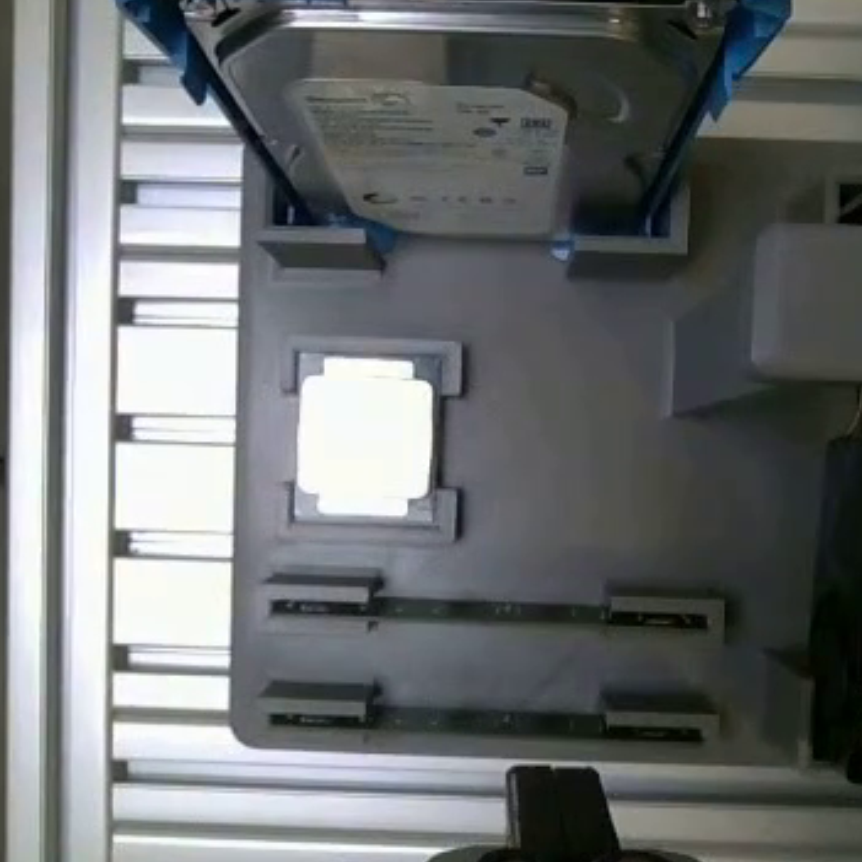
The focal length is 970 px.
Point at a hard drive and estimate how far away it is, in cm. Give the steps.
Position in the image: (512, 82)
Edges: (180, 65), (732, 82)
Apparent size = √((732 - 180)² + (82 - 65)²) = 552 px
Physical size ≈ 10.8 cm
Distance from the camera = focal length × physical size / apparent size = 970 × 10.8 / 552 = 19.0 cm
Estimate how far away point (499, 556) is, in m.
0.319
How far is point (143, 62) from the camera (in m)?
0.327
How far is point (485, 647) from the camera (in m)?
0.321
